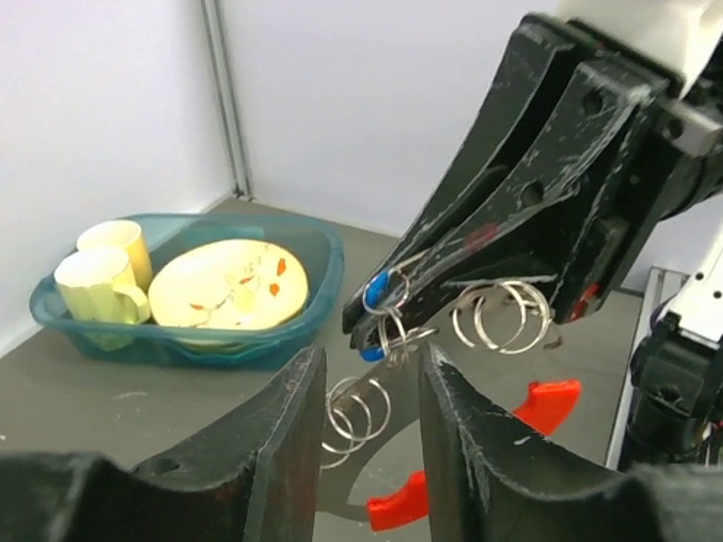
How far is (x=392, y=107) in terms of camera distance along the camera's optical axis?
85.7 centimetres

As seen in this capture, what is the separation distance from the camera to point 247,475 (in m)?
0.07

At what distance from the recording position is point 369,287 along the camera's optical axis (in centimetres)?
20.2

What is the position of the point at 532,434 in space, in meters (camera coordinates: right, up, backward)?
(0.026, -0.025, -0.085)

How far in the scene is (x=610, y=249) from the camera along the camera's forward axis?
20.3 cm

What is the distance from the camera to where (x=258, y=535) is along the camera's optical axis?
0.06m

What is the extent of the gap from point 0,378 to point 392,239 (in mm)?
567

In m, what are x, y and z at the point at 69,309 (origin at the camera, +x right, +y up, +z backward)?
(-0.346, -0.046, -0.673)

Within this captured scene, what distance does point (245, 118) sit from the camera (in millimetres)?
1013

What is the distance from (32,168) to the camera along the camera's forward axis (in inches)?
28.92

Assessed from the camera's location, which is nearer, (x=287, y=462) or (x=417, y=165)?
(x=287, y=462)

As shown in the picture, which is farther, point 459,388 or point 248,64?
point 248,64

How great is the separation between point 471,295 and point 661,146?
0.08 meters

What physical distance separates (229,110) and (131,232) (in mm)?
348

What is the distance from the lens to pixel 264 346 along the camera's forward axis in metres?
0.65

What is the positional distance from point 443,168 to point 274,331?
400 mm

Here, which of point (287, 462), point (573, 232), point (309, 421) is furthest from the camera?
point (573, 232)

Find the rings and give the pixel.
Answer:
[359, 407]
